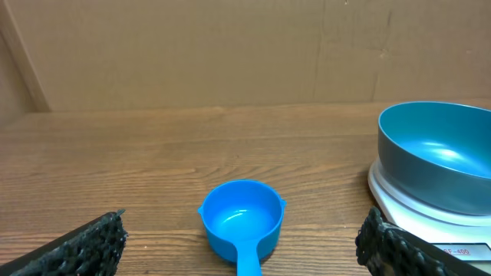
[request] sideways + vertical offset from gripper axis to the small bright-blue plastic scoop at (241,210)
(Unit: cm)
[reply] 1 cm left, then 14 cm down
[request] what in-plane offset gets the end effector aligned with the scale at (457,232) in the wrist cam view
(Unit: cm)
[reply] 22 cm right, then 13 cm down
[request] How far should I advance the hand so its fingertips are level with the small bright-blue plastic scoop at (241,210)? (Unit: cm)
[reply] 17 cm
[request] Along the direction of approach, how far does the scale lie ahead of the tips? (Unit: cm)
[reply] 12 cm
